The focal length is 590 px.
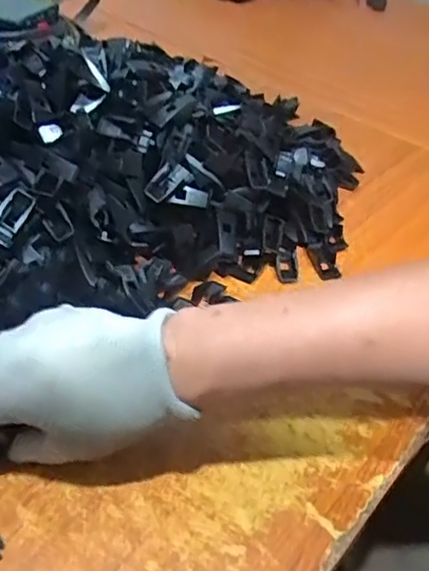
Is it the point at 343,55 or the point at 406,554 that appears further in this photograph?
the point at 343,55

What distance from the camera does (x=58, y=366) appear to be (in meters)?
0.30

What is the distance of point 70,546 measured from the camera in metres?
0.33

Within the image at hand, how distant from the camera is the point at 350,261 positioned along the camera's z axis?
0.52 m

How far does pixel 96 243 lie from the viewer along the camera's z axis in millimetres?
462

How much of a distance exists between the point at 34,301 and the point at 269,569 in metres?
0.24

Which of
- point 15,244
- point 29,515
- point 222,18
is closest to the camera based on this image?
point 29,515

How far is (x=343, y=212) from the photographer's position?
572mm

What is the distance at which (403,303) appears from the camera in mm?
292

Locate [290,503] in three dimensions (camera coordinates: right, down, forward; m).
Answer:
(0.045, 0.132, 0.348)

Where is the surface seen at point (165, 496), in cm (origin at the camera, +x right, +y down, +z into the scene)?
(-2.9, 12.6, 34.9)

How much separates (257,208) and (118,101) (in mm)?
141

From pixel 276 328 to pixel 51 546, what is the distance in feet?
0.57

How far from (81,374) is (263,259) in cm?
23.0

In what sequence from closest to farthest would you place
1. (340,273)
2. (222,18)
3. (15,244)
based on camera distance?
1. (15,244)
2. (340,273)
3. (222,18)

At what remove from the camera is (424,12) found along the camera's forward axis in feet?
3.40

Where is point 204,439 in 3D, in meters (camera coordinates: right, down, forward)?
(-0.006, 0.100, 0.380)

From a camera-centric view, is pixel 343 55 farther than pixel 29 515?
Yes

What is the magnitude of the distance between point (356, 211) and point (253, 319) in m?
0.30

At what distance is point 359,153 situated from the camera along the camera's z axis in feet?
2.32

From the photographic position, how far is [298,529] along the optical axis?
0.34 meters

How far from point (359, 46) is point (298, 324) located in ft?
2.82

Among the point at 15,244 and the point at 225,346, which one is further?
the point at 15,244
